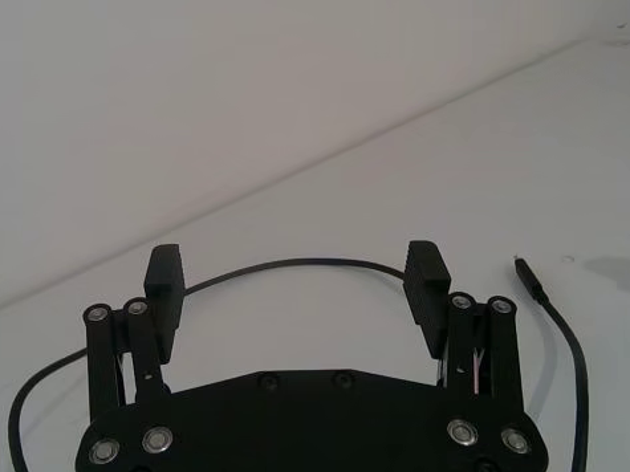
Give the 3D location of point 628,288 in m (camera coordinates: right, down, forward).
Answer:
(0.184, 0.030, 0.321)

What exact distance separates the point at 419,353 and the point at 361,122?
1.036 feet

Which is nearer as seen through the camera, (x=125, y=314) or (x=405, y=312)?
(x=125, y=314)

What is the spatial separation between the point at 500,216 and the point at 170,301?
0.317 meters

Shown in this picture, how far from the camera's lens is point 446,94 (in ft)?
2.045

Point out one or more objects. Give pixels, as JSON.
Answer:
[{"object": "cable", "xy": [291, 264]}]

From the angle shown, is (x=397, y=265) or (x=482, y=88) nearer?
(x=397, y=265)

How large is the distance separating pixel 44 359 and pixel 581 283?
375 millimetres

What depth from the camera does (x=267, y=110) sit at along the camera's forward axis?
0.493 meters

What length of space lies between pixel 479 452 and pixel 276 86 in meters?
0.430

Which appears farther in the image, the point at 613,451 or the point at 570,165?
the point at 570,165

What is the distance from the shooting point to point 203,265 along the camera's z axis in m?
0.437

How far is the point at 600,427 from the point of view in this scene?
254 millimetres

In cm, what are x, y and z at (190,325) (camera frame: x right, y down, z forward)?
(-9.1, 6.5, 37.7)

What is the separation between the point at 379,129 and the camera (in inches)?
23.09

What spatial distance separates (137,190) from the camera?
0.450m

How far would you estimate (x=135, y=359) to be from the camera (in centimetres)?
13.5

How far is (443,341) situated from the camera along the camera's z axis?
0.497 ft
